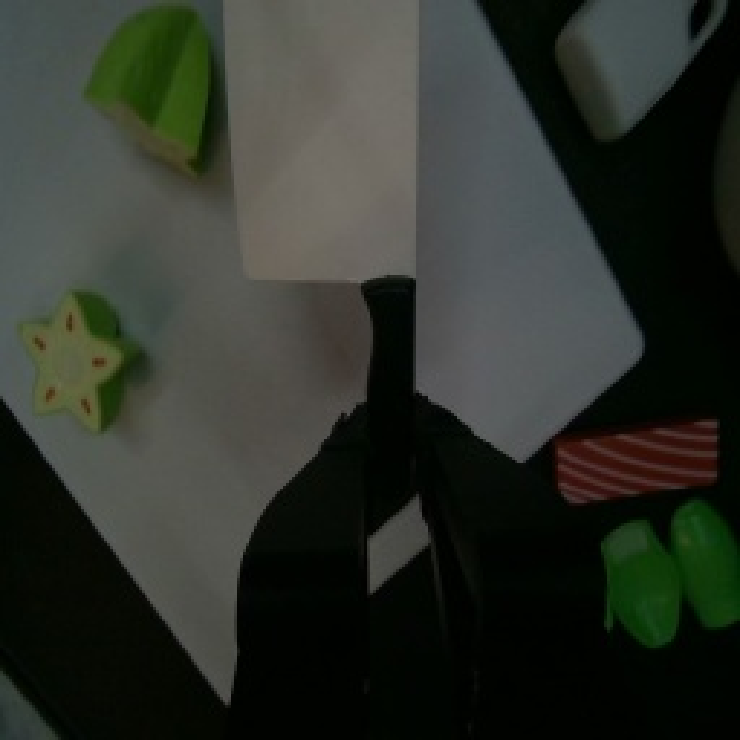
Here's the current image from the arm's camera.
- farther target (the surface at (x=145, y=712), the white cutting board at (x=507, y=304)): surface at (x=145, y=712)
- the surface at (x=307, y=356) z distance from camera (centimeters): 22
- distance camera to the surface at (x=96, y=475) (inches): 9
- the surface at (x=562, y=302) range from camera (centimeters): 21
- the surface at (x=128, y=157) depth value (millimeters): 211
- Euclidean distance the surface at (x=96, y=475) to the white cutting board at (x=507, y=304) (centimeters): 22
